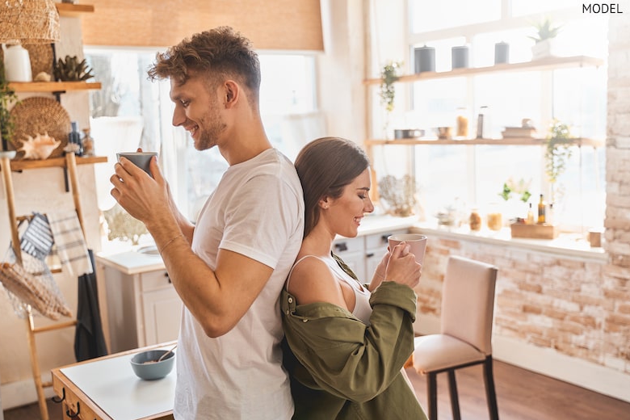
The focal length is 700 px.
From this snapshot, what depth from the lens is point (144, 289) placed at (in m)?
3.95

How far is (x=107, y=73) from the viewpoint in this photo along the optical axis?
4582 mm

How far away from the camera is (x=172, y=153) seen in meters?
4.85

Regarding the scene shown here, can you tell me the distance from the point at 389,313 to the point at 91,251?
2.92 metres

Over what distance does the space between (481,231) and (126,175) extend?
361 centimetres

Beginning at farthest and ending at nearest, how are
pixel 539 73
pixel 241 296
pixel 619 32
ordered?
pixel 539 73
pixel 619 32
pixel 241 296

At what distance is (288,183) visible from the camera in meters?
1.50

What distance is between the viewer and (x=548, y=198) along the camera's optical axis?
4546mm

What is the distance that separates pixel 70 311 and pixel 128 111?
4.74 feet

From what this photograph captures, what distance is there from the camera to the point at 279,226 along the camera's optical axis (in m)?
1.46

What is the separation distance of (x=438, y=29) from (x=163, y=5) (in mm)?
2004

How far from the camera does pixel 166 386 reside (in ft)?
6.82

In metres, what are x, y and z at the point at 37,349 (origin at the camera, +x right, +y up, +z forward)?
(-1.66, -0.83, 4.15)

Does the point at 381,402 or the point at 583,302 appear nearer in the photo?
the point at 381,402

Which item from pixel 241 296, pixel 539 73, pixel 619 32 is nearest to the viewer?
pixel 241 296

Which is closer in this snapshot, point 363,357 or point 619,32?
point 363,357

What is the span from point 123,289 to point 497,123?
274cm

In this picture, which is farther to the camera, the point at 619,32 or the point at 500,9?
the point at 500,9

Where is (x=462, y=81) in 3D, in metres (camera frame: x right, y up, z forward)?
(1.07, 0.93, 5.05)

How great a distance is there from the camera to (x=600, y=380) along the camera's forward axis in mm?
3960

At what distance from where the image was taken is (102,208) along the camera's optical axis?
4509 millimetres

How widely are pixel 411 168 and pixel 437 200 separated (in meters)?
0.39

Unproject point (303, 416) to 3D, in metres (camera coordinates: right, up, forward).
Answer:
(-0.03, -0.50, 1.67)
